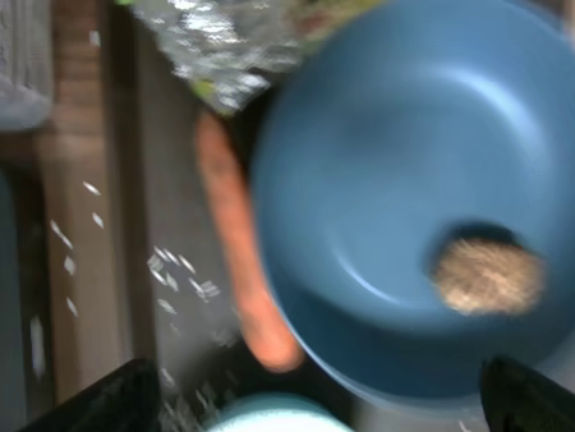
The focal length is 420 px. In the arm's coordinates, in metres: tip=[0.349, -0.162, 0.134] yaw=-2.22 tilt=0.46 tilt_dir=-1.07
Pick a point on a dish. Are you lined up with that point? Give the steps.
Dish: pixel (446, 192)
Going straight down, the gripper lands at: (278, 296)
Gap right in the image ≈ 0.103 m
Gap up in the image ≈ 0.050 m
Image right, in the arm's axes = (cos(yaw), sin(yaw)) = (cos(-2.22), sin(-2.22)) = (-0.605, -0.797)
Image up, in the arm's axes = (-sin(yaw), cos(yaw)) = (0.797, -0.605)
Move = gap right · image right + gap up · image up = 0.103 · (-0.605, -0.797) + 0.050 · (0.797, -0.605) = (-0.022, -0.112) m
New position = tip + move = (0.349, -0.162) + (-0.022, -0.112) = (0.327, -0.274) m
Distance to move = √((-0.022)² + (-0.112)²) = 0.114 m
Lined up (within 0.02 m)? 0.114 ≥ 0.02, so no
